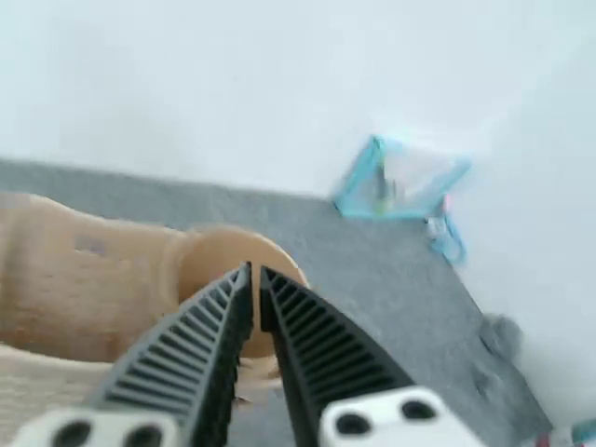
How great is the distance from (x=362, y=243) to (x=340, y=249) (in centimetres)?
5.0

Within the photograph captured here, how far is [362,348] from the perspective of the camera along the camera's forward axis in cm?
9.1

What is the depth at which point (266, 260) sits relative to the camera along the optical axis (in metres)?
0.25

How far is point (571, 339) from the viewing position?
1.809 feet

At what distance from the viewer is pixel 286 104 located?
1.468 ft

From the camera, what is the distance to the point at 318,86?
44.3 cm

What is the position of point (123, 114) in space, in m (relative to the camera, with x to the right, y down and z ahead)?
(-0.161, -0.103, 0.392)

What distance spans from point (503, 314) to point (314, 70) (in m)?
0.46

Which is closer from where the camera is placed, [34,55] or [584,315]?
[34,55]

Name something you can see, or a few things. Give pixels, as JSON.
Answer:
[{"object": "basket", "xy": [75, 280]}]

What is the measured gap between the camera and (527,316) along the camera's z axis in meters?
0.60

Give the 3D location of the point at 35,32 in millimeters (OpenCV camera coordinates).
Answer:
(-191, -141, 307)

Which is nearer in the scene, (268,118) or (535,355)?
(268,118)

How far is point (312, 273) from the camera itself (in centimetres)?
51.6

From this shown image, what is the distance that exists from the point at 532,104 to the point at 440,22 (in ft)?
0.84

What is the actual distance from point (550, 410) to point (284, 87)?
54.6 centimetres

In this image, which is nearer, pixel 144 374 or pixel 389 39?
pixel 144 374

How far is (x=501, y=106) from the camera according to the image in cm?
58.4
